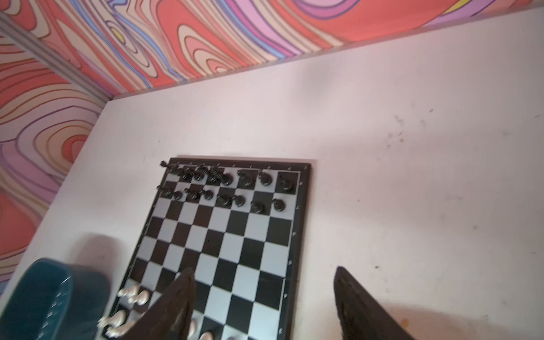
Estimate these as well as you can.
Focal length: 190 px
What distance separates the surface at [388, 149] from the surface at [456, 216], in centimeters? 9.6 centimeters
What distance separates the surface at [303, 212] from the surface at [215, 28], in centimeters? 40.1 centimeters
What distance separates the surface at [145, 120] from the surface at [159, 175], in centimeters? 19.7 centimeters
Need the closer of the surface at [303, 212] and the surface at [145, 120] to the camera. The surface at [303, 212]
What distance separates the surface at [388, 149] from the camera, in centimeters? 25.5 centimeters
